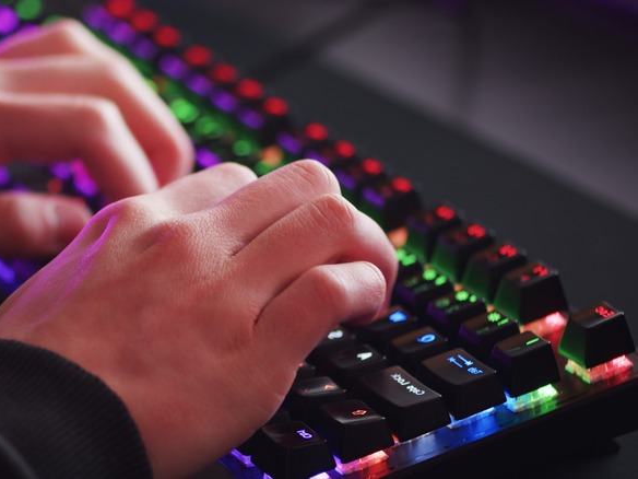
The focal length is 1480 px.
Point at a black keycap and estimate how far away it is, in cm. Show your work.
Pixel: (403, 401)
Edges: (361, 376), (445, 424)
Span in pixels = √((445 - 361)² + (424 - 376)²) = 97 px
Actual span ≈ 2.7 cm
Distance from the camera = focal length · actual span / span in pixels = 1480 · 2.7 / 97 = 41.2 cm
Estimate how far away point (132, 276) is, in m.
0.421
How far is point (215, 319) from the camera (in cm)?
40.7
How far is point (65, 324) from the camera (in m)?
0.409
